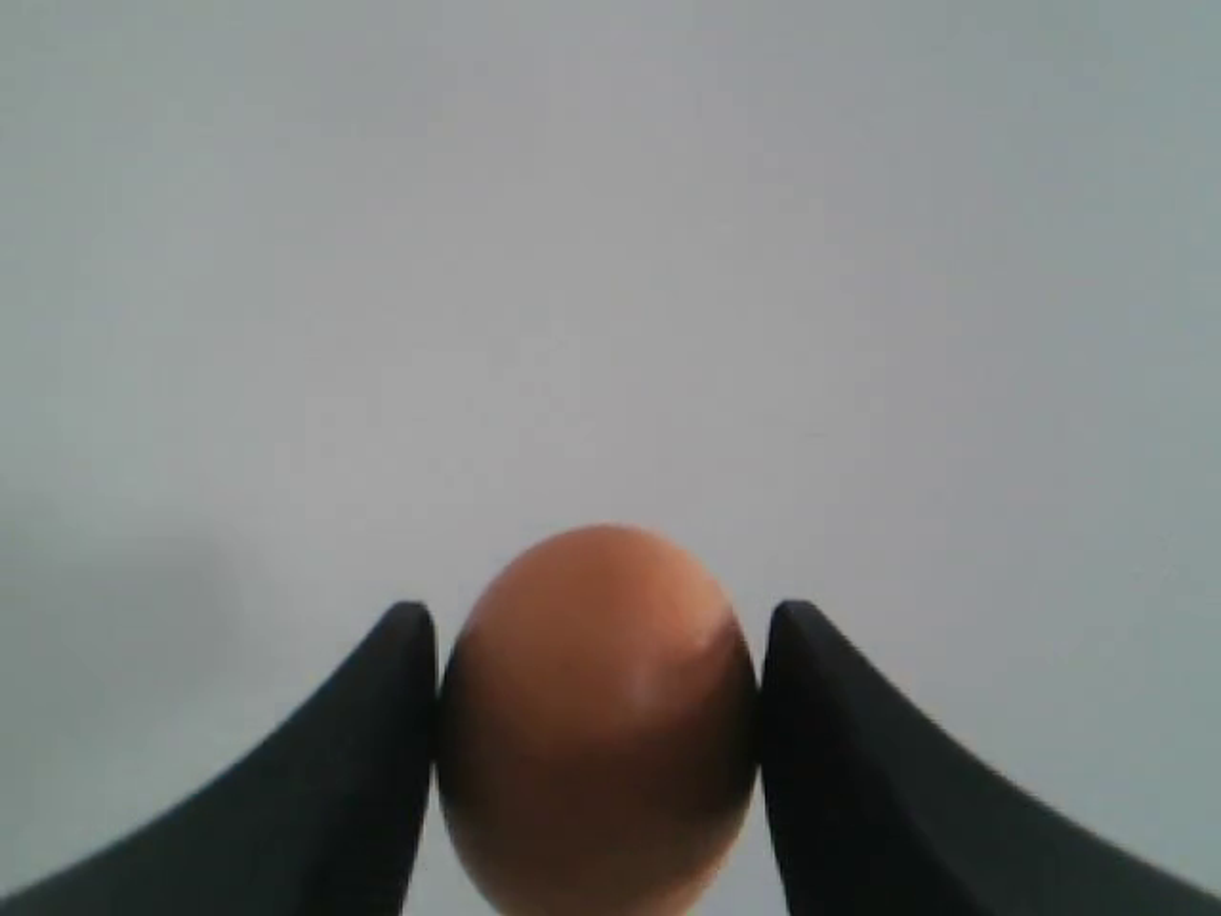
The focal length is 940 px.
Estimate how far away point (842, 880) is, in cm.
8.9
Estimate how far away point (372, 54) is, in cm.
35.9
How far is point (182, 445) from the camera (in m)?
0.373
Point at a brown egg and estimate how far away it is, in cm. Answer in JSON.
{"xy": [596, 764], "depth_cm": 9.8}
